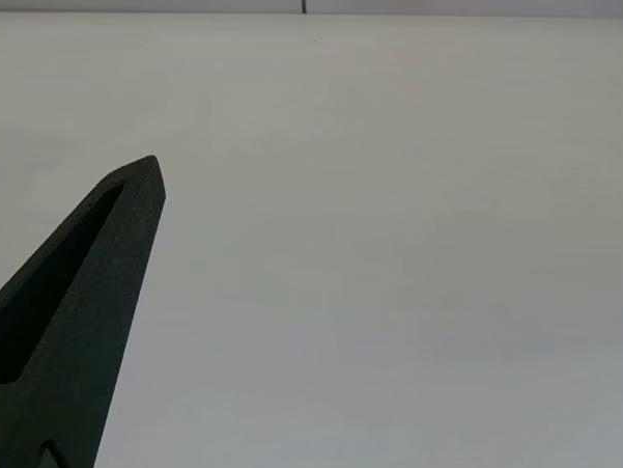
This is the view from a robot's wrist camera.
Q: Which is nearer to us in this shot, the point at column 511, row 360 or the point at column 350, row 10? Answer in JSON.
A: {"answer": "point at column 511, row 360"}
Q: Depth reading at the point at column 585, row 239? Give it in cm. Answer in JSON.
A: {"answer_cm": 41.4}
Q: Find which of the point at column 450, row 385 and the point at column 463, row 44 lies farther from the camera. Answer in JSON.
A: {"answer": "point at column 463, row 44"}
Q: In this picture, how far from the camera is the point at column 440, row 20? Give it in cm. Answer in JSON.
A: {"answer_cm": 66.9}
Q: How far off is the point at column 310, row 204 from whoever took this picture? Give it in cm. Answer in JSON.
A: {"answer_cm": 45.8}
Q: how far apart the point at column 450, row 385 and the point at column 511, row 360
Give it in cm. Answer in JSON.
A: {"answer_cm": 3.7}
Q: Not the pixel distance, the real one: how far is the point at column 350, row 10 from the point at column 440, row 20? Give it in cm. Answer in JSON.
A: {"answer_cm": 9.2}
